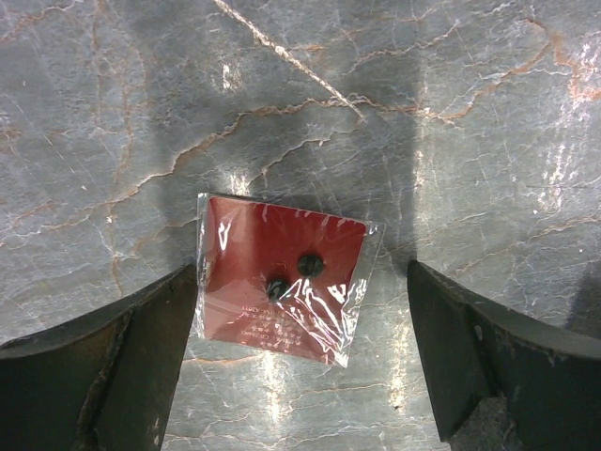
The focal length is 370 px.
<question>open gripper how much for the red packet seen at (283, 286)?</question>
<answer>It's about 6.9 cm across.</answer>
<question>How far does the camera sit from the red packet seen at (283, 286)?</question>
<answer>About 15.1 cm.</answer>
